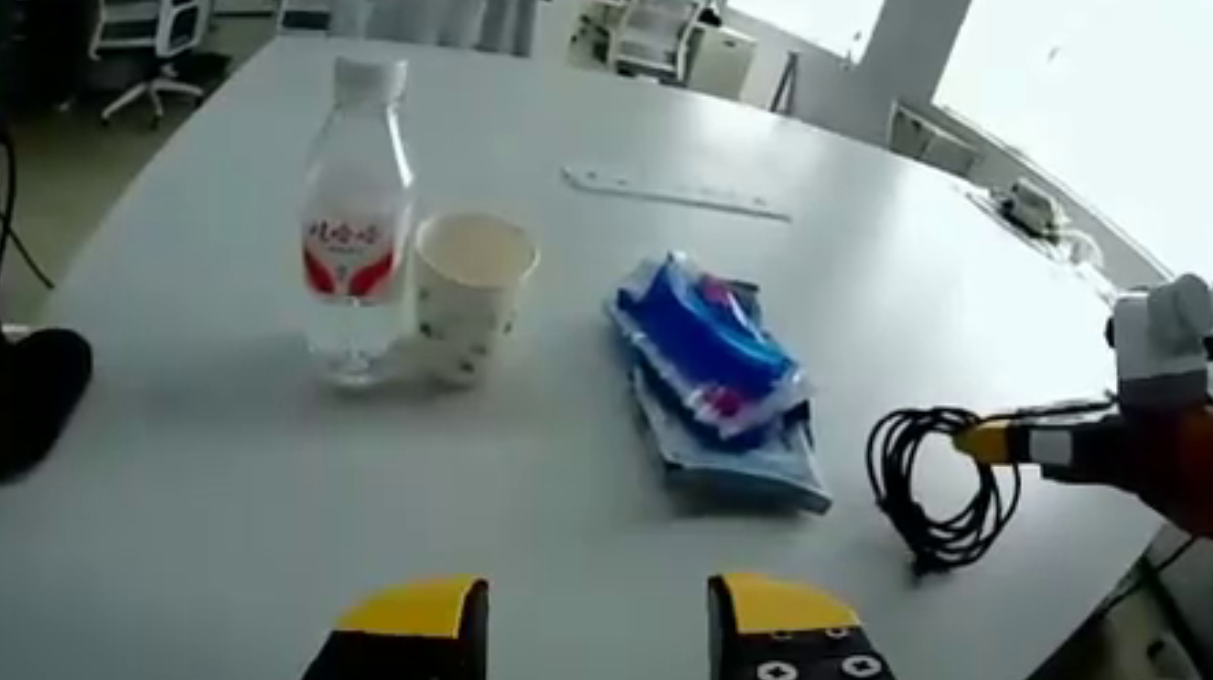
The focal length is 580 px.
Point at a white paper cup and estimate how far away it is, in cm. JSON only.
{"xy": [476, 261], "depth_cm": 33.1}
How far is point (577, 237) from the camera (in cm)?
50.5
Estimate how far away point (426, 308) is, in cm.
29.0
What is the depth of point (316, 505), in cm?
23.6
